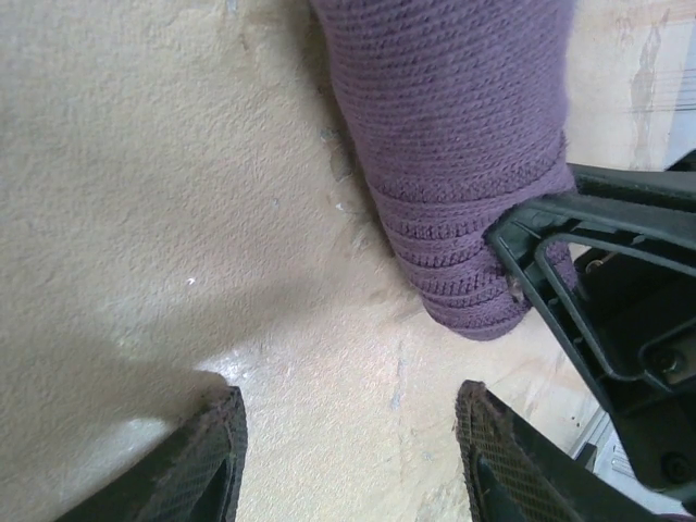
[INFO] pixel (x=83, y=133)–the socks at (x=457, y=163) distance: 69 mm.
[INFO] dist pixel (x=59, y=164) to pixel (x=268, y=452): 81 mm.
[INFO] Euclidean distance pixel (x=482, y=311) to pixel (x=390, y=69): 72 mm.
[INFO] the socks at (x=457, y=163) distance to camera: 89 mm.
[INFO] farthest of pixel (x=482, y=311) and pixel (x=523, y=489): Pixel (x=482, y=311).
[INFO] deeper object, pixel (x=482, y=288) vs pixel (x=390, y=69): Pixel (x=482, y=288).
